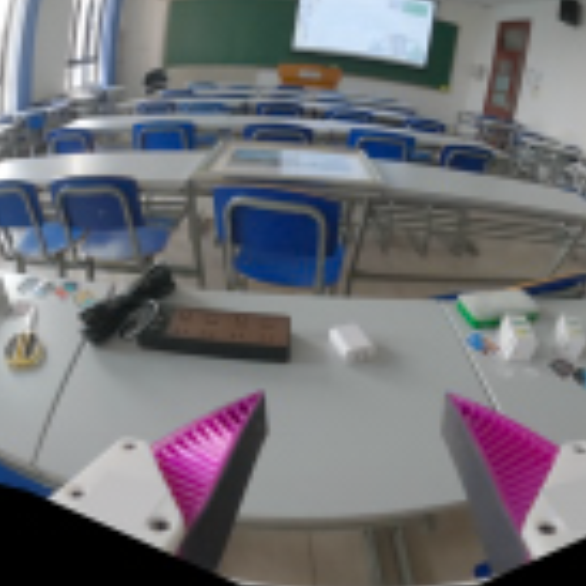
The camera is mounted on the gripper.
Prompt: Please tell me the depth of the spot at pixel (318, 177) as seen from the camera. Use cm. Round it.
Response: 114 centimetres

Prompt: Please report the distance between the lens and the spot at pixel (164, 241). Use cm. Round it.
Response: 145 centimetres

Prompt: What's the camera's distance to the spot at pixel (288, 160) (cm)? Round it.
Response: 130 centimetres

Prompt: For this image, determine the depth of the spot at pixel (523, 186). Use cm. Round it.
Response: 145 centimetres

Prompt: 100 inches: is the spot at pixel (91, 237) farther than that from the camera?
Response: no

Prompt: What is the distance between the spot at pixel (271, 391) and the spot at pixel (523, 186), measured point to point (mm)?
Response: 1593 millimetres

